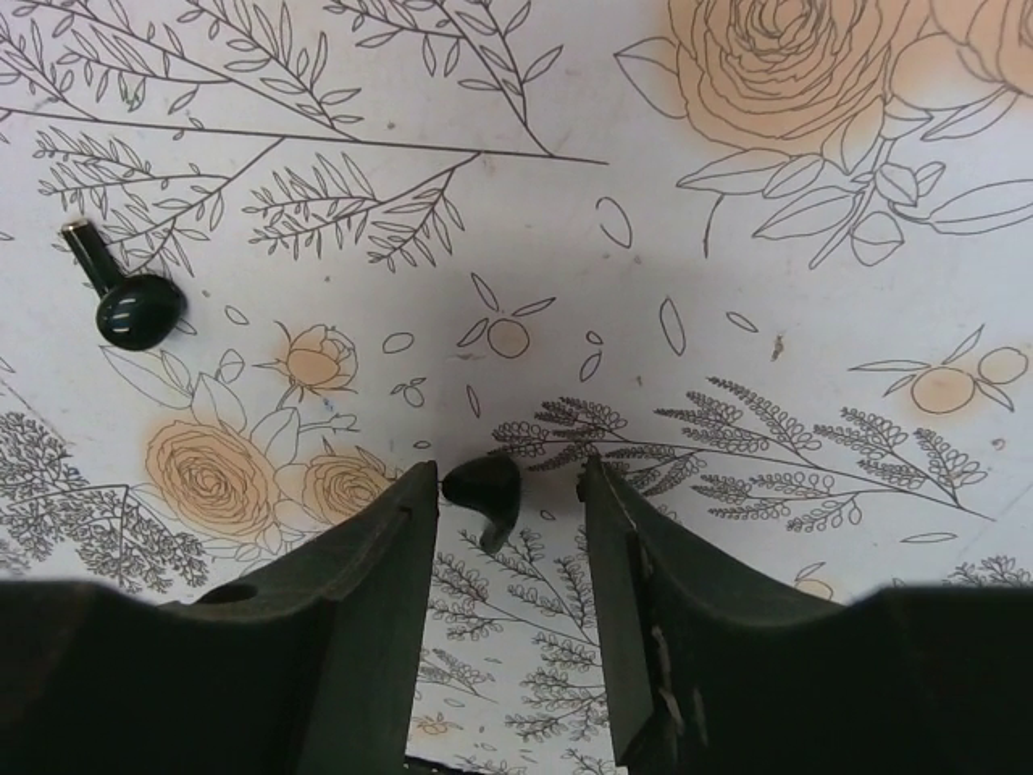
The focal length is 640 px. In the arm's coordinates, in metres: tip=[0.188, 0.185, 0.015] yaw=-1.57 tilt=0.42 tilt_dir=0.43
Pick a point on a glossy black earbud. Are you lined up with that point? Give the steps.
Glossy black earbud: at (141, 307)
Spot straight below the gripper: (512, 472)
Error right in the picture ≈ -0.084 m
Error up in the picture ≈ 0.038 m
Picture right, in the arm's axes = (cos(yaw), sin(yaw)) = (cos(-1.57), sin(-1.57)) = (0.001, -1.000)
Picture up, in the arm's axes = (-sin(yaw), cos(yaw)) = (1.000, 0.001)
Move = error right × picture right + error up × picture up = -0.084 × (0.001, -1.000) + 0.038 × (1.000, 0.001) = (0.038, 0.084) m
New position = tip + move = (0.188, 0.185) + (0.038, 0.084) = (0.226, 0.269) m
Distance to move = √(0.038² + 0.084²) = 0.092 m
Lined up (within 0.02 m)? 0.092 ≥ 0.02, so no
